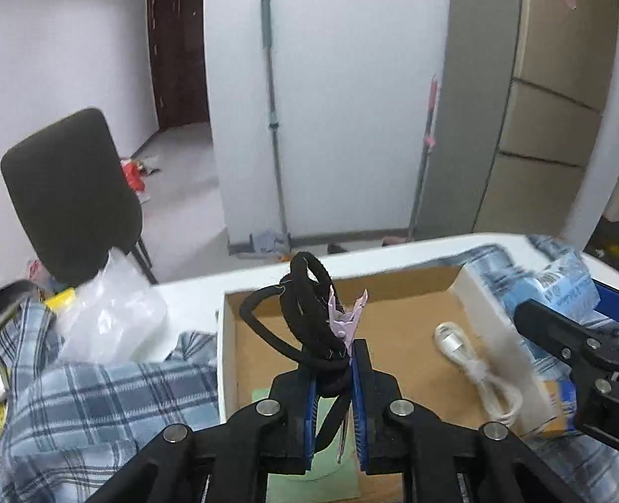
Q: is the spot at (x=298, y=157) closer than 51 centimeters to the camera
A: Nope.
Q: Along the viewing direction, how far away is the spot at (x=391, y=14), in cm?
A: 88.6 centimeters.
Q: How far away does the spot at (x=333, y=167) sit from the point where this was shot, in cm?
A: 129.2 centimeters.
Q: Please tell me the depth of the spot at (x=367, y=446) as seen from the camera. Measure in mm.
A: 63 millimeters.
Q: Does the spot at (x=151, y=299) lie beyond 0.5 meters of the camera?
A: Nope.
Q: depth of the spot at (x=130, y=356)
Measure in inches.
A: 9.0 inches.
